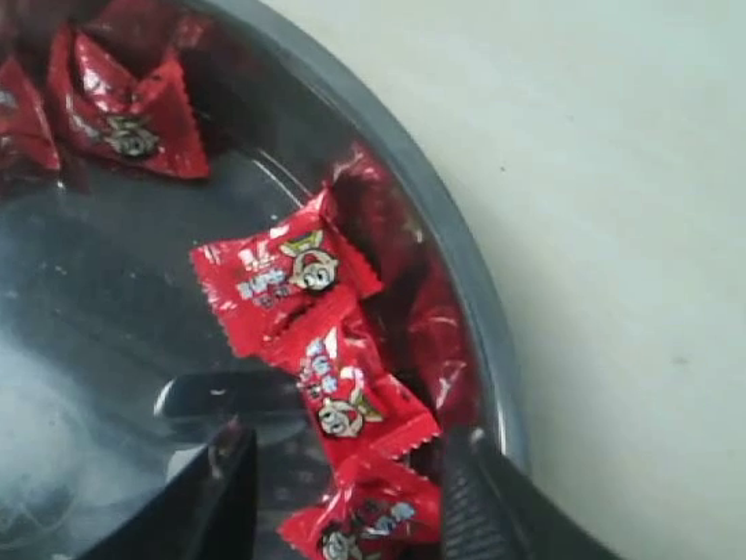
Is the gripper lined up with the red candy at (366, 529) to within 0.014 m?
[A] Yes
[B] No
[B] No
